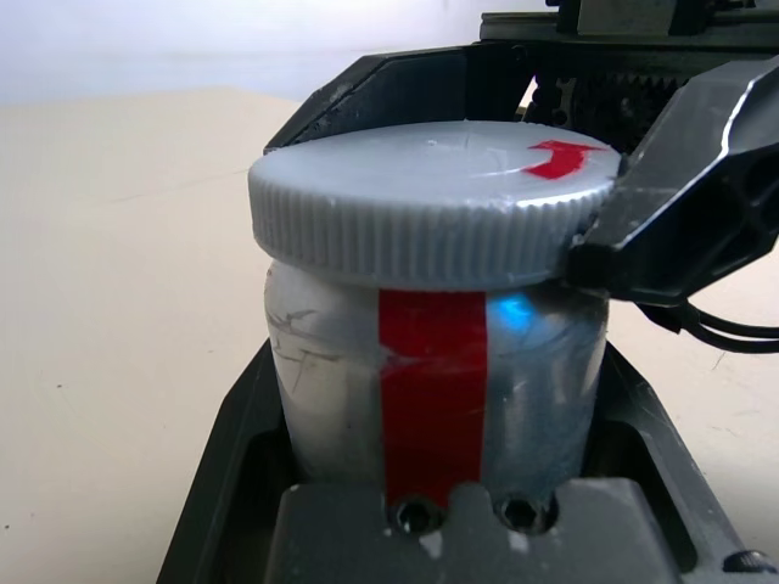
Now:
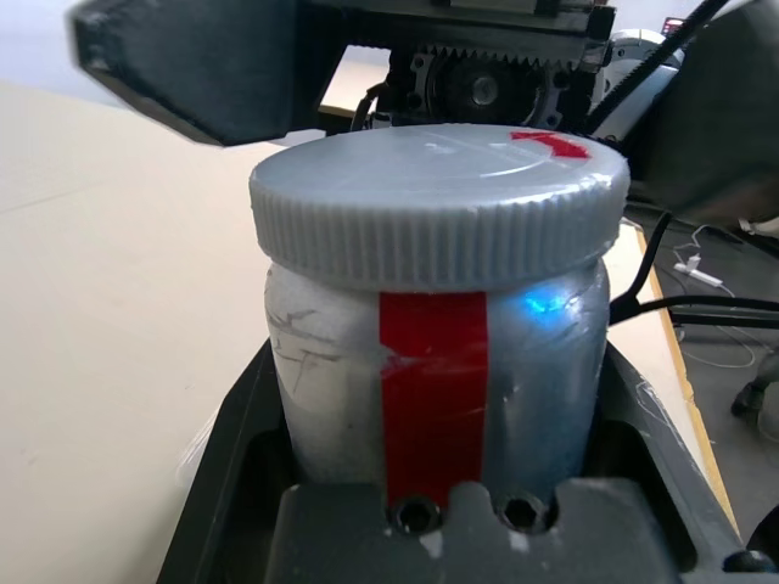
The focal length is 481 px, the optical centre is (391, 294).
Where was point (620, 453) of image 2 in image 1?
on the gripper
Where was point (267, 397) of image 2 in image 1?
on the gripper
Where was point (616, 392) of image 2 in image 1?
on the gripper
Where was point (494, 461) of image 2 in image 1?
on the gripper
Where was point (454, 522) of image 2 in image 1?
on the gripper
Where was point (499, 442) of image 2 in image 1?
on the gripper
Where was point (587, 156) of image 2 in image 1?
on the gripper
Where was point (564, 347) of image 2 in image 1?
on the gripper
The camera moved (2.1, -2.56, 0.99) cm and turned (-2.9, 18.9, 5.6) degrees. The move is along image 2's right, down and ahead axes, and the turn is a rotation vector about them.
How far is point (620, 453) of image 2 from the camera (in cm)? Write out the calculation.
Match in image 1: it moves with the camera, so can't triangulate
Estimated depth: about 8.0 cm
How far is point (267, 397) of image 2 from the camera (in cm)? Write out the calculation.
Match in image 1: it moves with the camera, so can't triangulate
Estimated depth: about 8.6 cm
